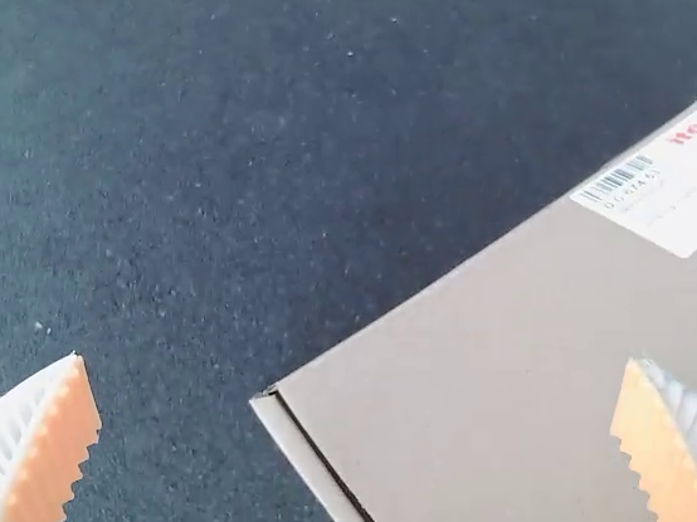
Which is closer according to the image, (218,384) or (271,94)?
(218,384)

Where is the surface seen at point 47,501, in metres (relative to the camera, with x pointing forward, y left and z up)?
(0.100, 0.051, -0.040)

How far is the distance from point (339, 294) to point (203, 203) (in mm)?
63

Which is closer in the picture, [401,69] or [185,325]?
[185,325]

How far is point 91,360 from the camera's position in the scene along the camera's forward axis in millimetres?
243

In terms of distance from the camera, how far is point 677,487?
96mm

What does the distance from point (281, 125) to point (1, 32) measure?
14.3cm

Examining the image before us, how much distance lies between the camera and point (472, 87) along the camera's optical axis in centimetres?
28.4

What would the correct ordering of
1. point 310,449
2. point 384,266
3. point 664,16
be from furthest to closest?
1. point 664,16
2. point 384,266
3. point 310,449

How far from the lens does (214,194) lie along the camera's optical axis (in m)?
0.261

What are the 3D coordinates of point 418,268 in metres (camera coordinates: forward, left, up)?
(0.266, -0.027, -0.003)

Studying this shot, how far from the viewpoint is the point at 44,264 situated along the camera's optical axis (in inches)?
9.76

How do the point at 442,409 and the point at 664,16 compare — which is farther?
the point at 664,16

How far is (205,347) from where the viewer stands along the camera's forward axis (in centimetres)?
25.0

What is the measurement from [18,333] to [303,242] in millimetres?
120

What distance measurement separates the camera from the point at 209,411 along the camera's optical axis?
0.806ft

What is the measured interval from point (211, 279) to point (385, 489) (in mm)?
124

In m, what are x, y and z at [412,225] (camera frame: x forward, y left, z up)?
(0.268, -0.025, 0.014)

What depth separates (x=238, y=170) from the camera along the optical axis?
26.4 centimetres

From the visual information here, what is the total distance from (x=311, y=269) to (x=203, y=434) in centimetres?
7.4

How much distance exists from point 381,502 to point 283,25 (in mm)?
202

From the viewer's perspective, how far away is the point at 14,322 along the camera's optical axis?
0.242 m

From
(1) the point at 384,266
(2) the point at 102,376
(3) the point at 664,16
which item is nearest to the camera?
(2) the point at 102,376
